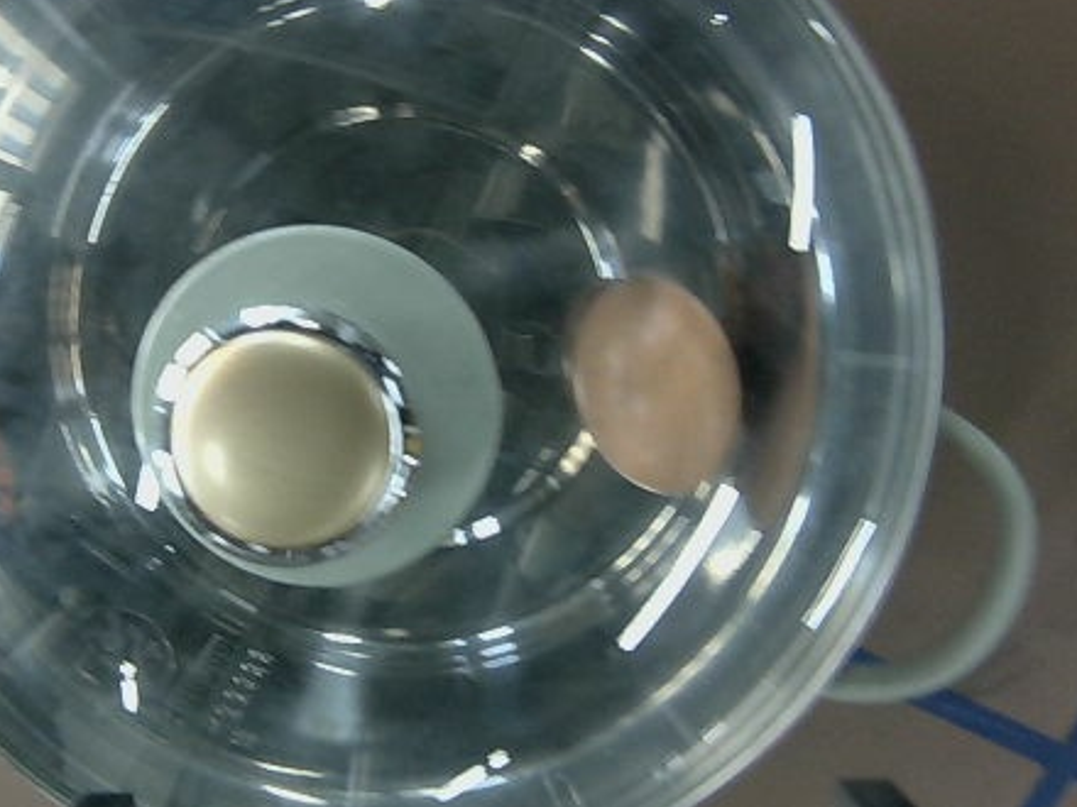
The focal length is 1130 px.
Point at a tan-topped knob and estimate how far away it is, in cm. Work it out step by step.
Pixel: (282, 419)
Opposite edges: (171, 417), (394, 461)
Apparent size = √((394 − 171)² + (461 − 417)²) = 227 px
Real size ≈ 3.8 cm
Distance = focal length × real size ÷ apparent size = 1130 × 3.8 ÷ 227 = 18.9 cm
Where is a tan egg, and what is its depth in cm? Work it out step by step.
Pixel: (654, 368)
Opposite edges: (622, 283), (691, 489)
Apparent size = √((691 − 622)² + (489 − 283)²) = 217 px
Real size ≈ 5.7 cm
Distance = focal length × real size ÷ apparent size = 1130 × 5.7 ÷ 217 = 29.7 cm
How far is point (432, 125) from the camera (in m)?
0.32
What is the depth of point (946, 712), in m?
0.37
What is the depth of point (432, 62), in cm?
30.5
